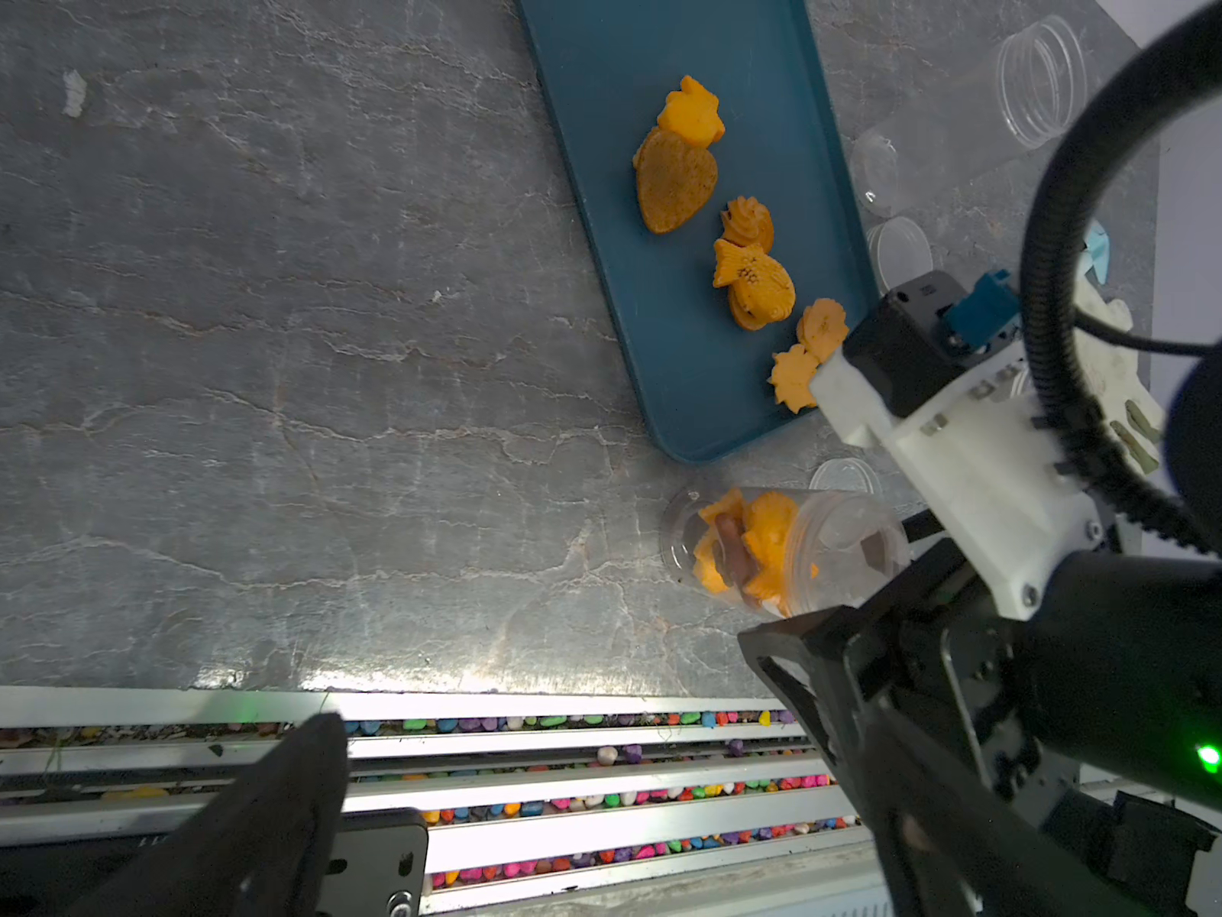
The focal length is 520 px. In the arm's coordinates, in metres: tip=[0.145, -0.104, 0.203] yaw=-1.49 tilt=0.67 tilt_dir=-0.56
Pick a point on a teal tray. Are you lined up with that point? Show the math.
Teal tray: at (605, 80)
Going straight down, the gripper lands at: (434, 575)
Offset right in the image: about 0.094 m
Offset up in the image: about 0.268 m
Image right, in the arm's axes = (cos(yaw), sin(yaw)) = (cos(-1.49), sin(-1.49)) = (0.081, -0.997)
Image up, in the arm's axes = (-sin(yaw), cos(yaw)) = (0.997, 0.081)
Move = offset right * image right + offset up * image up = 0.094 * (0.081, -0.997) + 0.268 * (0.997, 0.081) = (0.275, -0.072) m
Target = tip + move = (0.145, -0.104) + (0.275, -0.072) = (0.420, -0.176) m
Length of the move = sqrt(0.275^2 + (-0.072)^2) = 0.284 m
Lined up (within 0.02 m)? 0.284 >= 0.02, so no
